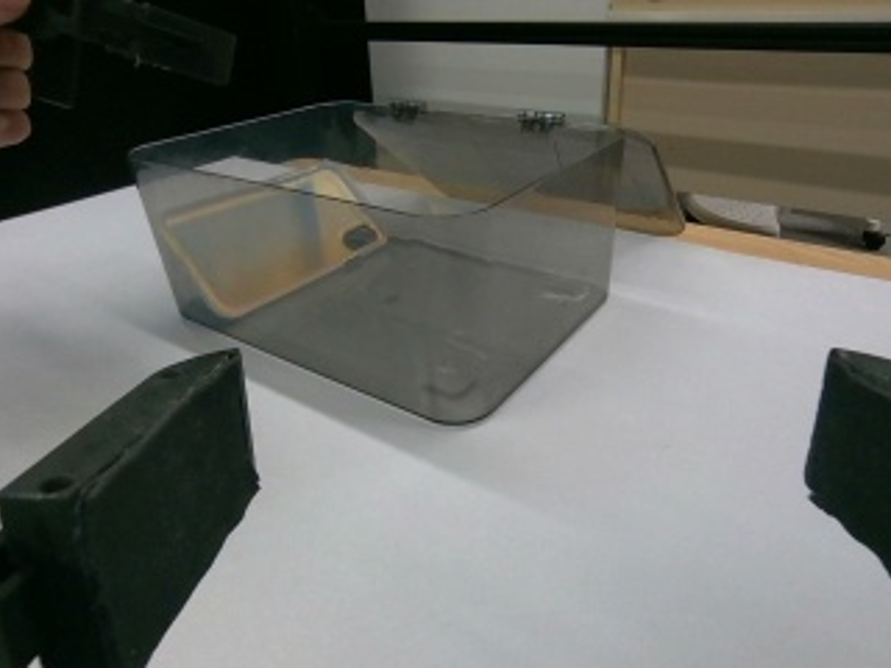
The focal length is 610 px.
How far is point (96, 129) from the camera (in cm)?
126.5
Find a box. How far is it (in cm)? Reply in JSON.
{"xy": [382, 235], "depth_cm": 23.4}
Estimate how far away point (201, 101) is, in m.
1.426
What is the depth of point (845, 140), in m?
1.214
